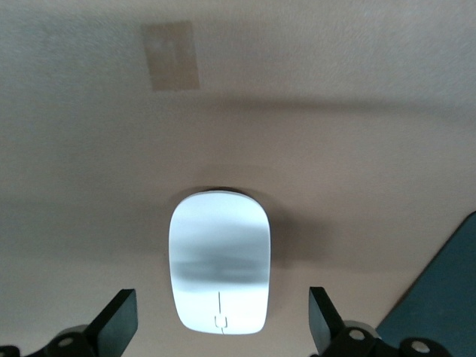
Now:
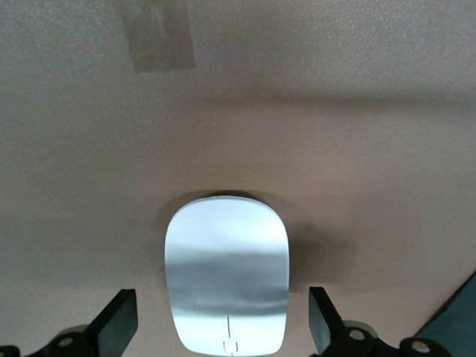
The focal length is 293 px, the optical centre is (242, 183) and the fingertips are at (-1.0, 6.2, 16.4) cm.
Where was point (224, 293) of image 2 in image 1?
[217, 273]
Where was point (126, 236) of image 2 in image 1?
[137, 223]
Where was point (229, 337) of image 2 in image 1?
[219, 312]
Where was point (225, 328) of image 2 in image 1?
[216, 303]
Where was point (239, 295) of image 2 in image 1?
[230, 273]
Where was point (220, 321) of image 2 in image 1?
[212, 296]
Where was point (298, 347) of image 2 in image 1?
[281, 331]
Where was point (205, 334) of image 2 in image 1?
[200, 310]
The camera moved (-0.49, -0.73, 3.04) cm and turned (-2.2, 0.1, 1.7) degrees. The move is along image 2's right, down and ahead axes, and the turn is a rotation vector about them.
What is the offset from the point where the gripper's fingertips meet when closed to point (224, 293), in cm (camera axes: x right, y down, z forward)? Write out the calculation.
Same point in image 1: (217, 273)
Lens distortion: small
With the camera's turn undone = (217, 273) rotated by (2.2, -0.1, -1.7) degrees = (219, 262)
Parallax in y = 262 - 293 = -31 px
Pixels from centre = 262 - 183 = 79 px
Depth = (focal length · move down - pixels from centre · move ahead) / parallax = (293 · (-0.73) - 79 · 3.04) / (-31) = (-213.89 - 240.16) / (-31) = -454.05 / (-31) = 14.6 cm
Right of the camera = (x - centre x) · depth / focal length = (224 - 242) · 14.6 / 293 = -0.9 cm
Down from the camera = (y - centre y) · depth / focal length = (293 - 183) · 14.6 / 293 = 5.5 cm
Offset = (right, down, depth) - fingertips = (-0.9, 5.5, 14.6) - (-1.0, 6.2, 16.4) = (0.1, -0.7, -1.8) cm
If I closed now, would that point be between the fingertips? yes
